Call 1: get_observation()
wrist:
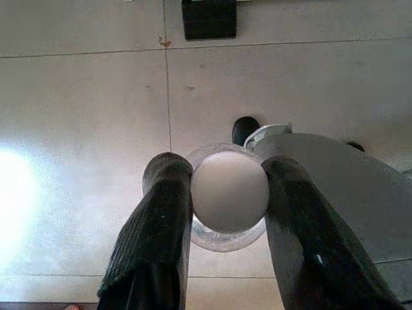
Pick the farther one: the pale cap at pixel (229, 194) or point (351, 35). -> point (351, 35)
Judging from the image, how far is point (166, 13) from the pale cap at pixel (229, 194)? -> 60.4 cm
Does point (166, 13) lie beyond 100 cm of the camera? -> no
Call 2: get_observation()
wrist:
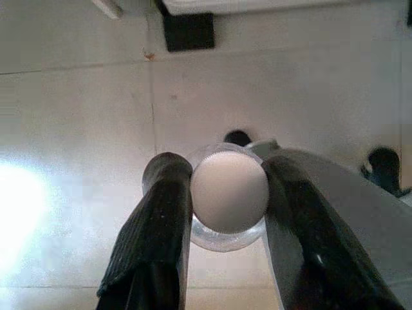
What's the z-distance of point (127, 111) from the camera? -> 64.9 cm
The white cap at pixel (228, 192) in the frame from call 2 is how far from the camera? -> 8.8 cm
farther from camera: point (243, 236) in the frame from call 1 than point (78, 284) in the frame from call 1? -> no
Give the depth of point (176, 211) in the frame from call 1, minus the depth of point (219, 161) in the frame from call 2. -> -2.6 cm
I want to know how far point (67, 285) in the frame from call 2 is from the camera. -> 72.0 cm
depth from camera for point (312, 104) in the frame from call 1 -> 60.9 cm
